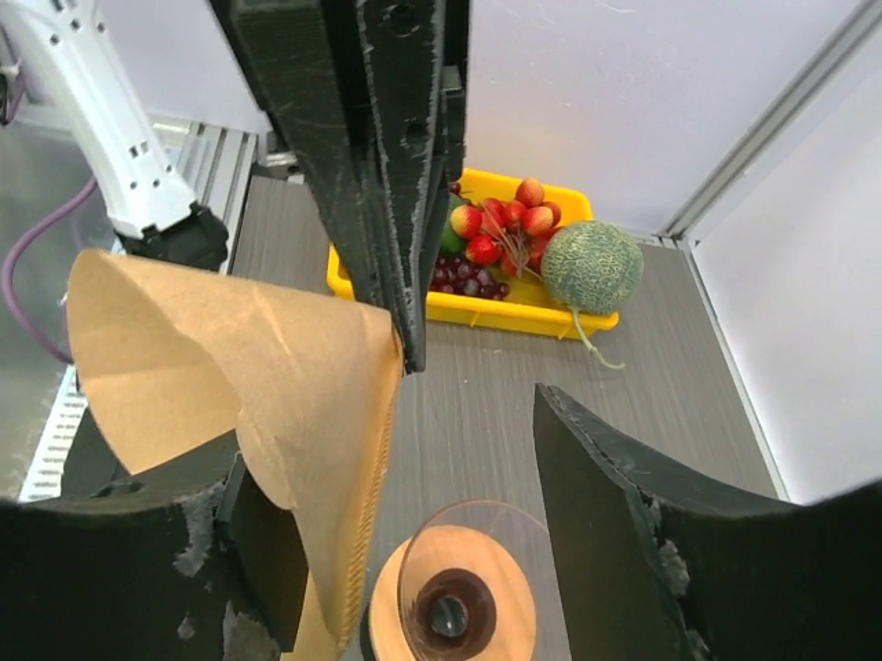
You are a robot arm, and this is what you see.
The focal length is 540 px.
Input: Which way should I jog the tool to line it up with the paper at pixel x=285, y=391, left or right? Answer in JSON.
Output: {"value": "left"}
